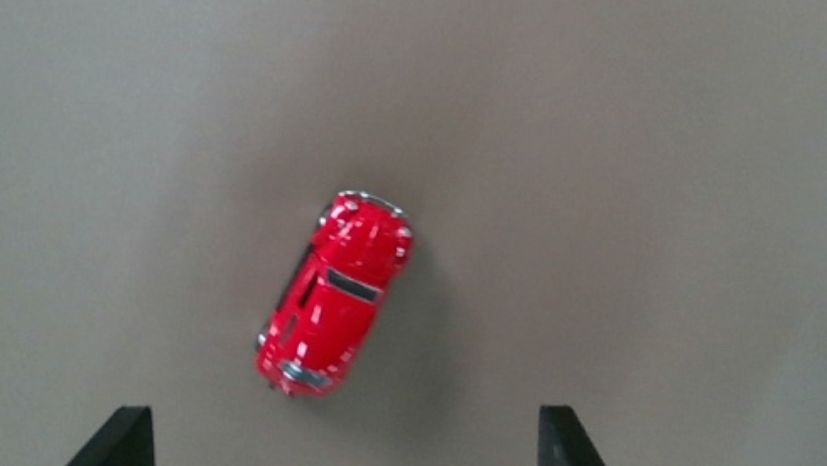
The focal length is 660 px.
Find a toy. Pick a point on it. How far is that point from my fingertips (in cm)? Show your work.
Where the fingertips would meet: at (347, 420), depth: about 16.4 cm
Toy: at (318, 330), depth: about 29.8 cm
Forward = object depth - fingertip depth = 29.8 - 16.4 = 13.4 cm
Right of the fingertips: about -2.2 cm
Down from the fingertips: about 0.9 cm
Straight-line distance = sqrt(forward^2 + right^2 + down^2) = sqrt(13.4^2 + (-2.2)^2 + 0.9^2) = 13.6 cm
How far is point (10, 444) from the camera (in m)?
0.329
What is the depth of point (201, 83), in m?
0.321
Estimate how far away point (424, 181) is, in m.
0.352
